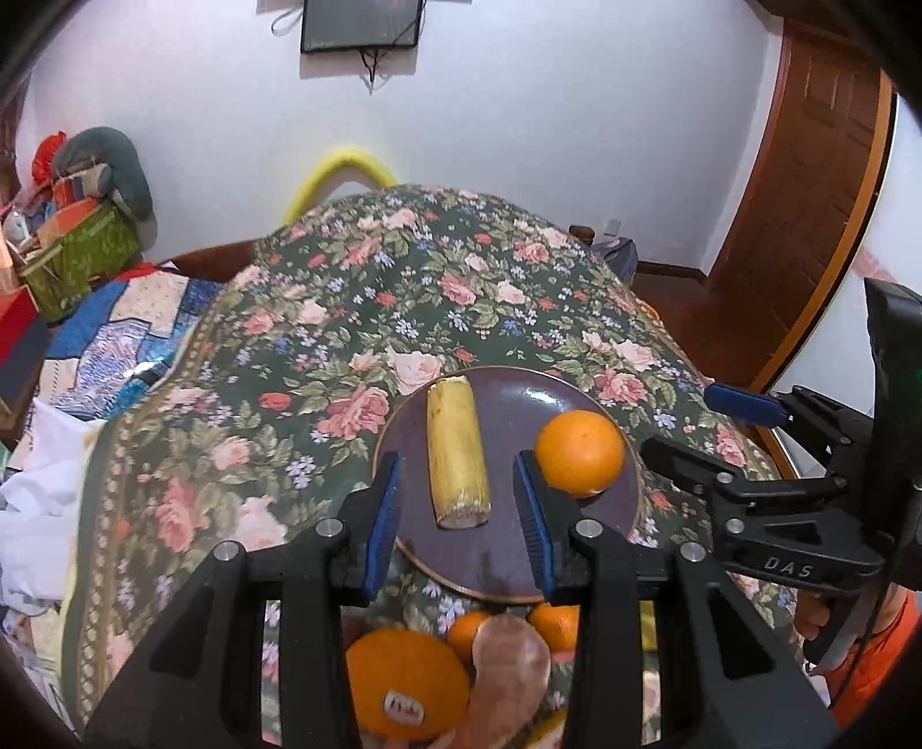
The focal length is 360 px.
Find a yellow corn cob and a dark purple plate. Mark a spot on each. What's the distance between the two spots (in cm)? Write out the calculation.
Yellow corn cob: pixel (457, 453), depth ~ 22.2 cm
Dark purple plate: pixel (502, 553), depth ~ 20.6 cm
Offset in the image plane ~ 7.1 cm
Depth offset = 22.2 - 20.6 = 1.6 cm
Distance = sqrt(offset in the image plane**2 + depth offset**2) = sqrt(7.1**2 + 1.6**2) = 7.3 cm
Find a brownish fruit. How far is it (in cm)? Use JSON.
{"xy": [510, 663], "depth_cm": 13.3}
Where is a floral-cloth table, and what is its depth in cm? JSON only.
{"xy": [346, 323], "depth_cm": 36.7}
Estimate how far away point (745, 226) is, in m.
1.432
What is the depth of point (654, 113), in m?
1.114
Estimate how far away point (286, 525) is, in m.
0.195
